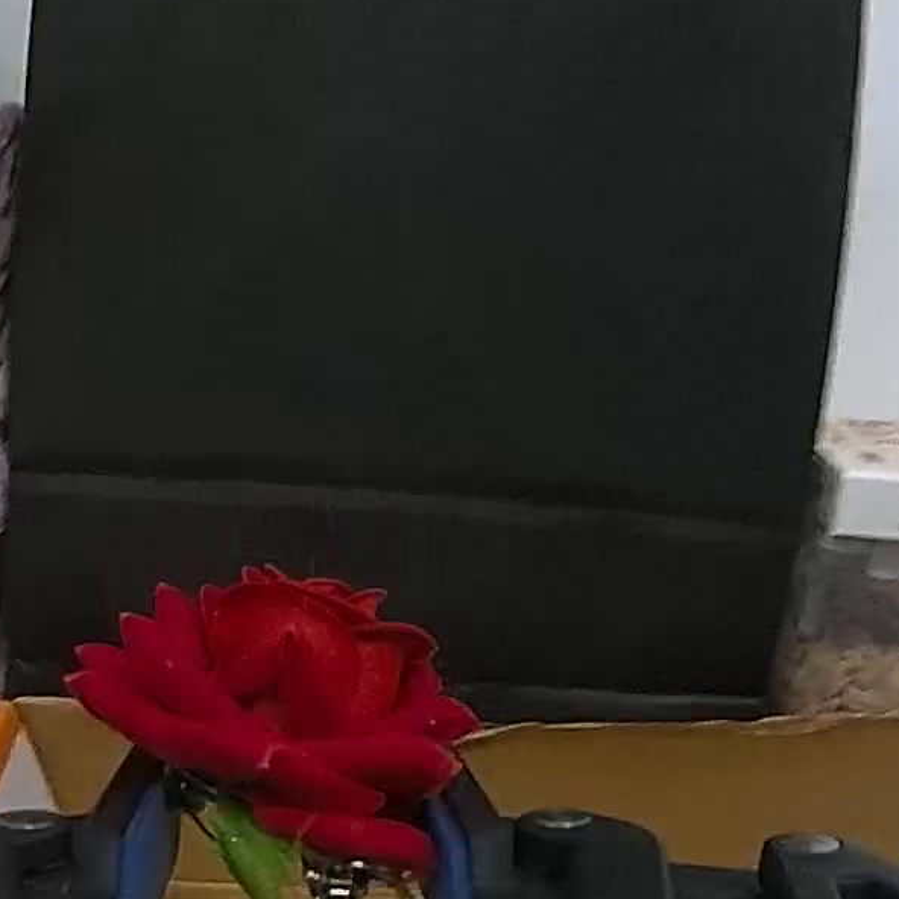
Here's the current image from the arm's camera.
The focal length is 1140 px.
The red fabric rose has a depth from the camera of 5.3 inches.
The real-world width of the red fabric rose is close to 1.7 inches.
